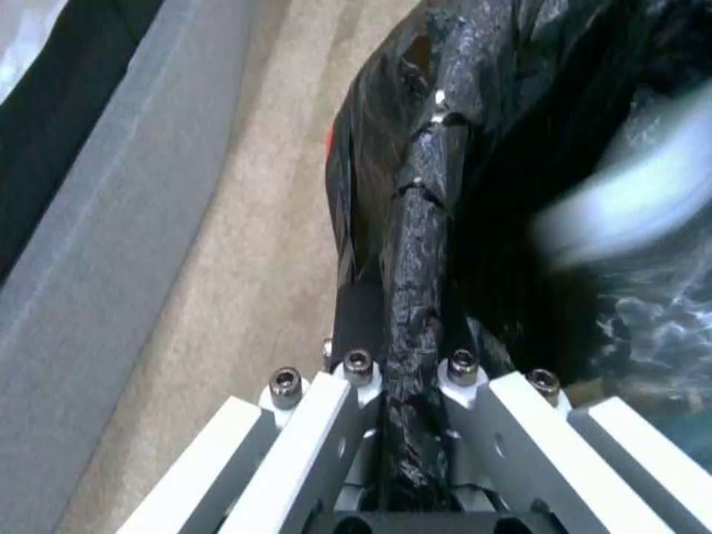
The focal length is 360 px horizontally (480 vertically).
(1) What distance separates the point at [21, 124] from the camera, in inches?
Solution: The distance from the camera to the point at [21, 124] is 12.2 inches.
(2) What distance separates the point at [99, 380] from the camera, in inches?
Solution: The distance from the camera to the point at [99, 380] is 16.6 inches.
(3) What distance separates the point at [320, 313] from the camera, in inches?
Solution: The distance from the camera to the point at [320, 313] is 19.4 inches.
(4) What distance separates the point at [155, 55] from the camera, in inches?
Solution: The distance from the camera to the point at [155, 55] is 17.8 inches.
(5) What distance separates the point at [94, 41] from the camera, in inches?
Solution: The distance from the camera to the point at [94, 41] is 14.7 inches.
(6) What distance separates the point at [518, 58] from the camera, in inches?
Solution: The distance from the camera to the point at [518, 58] is 4.9 inches.
